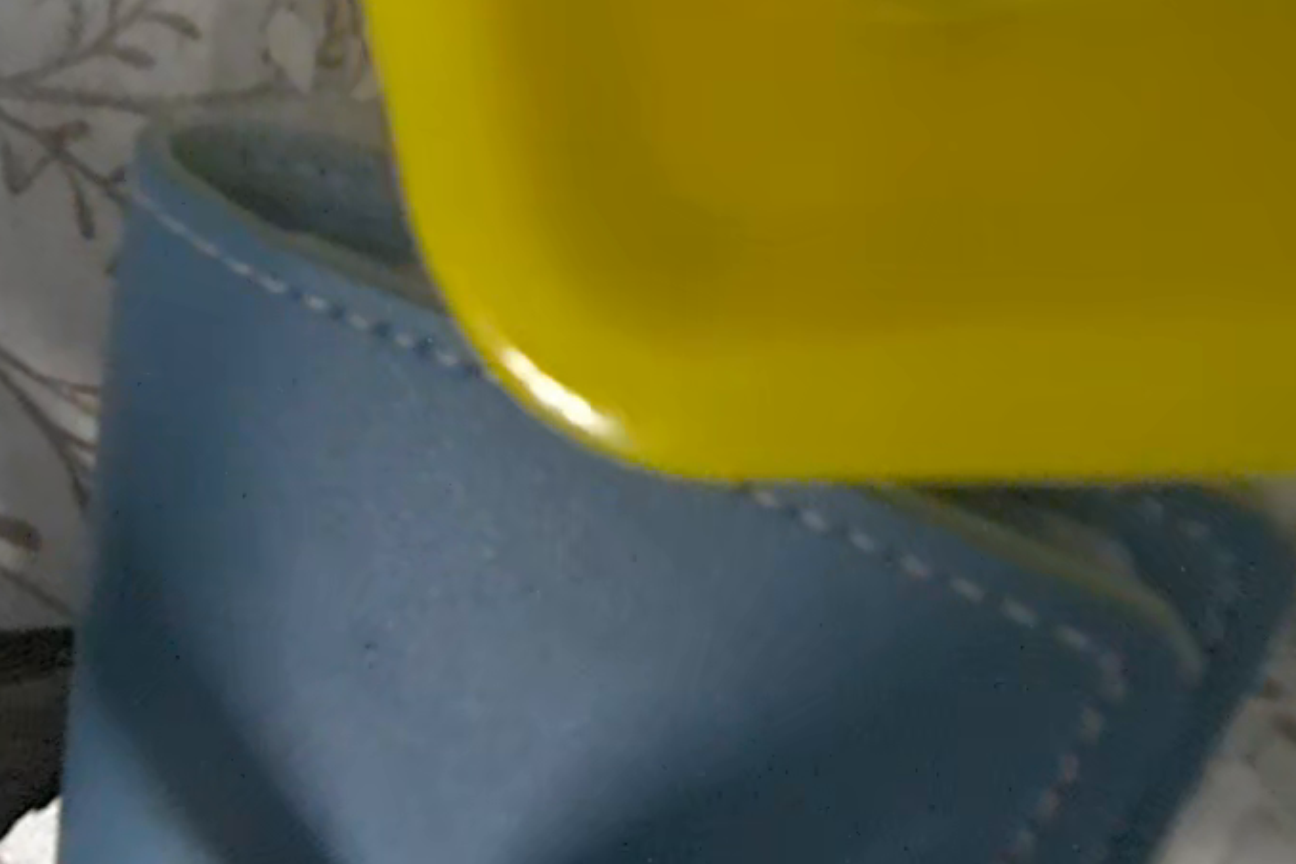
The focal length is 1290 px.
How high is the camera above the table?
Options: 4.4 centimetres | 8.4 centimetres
8.4 centimetres

